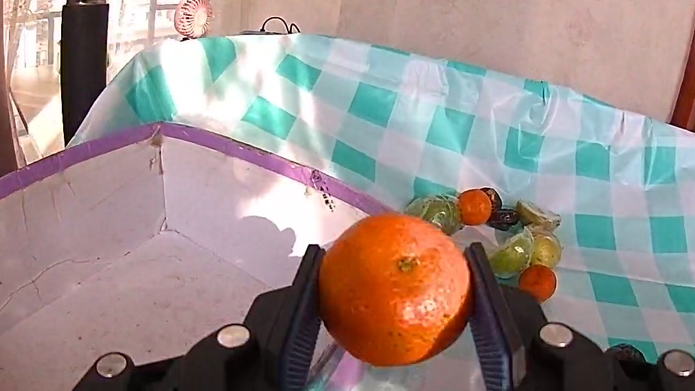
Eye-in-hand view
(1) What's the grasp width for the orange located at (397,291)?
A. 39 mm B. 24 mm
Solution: A.
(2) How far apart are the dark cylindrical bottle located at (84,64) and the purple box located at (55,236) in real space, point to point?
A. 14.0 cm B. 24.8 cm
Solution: B.
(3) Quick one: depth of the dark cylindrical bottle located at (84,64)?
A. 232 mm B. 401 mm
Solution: B.
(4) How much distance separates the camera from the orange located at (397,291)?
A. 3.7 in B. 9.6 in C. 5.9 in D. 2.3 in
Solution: A.
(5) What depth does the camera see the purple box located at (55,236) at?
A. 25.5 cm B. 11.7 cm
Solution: A.
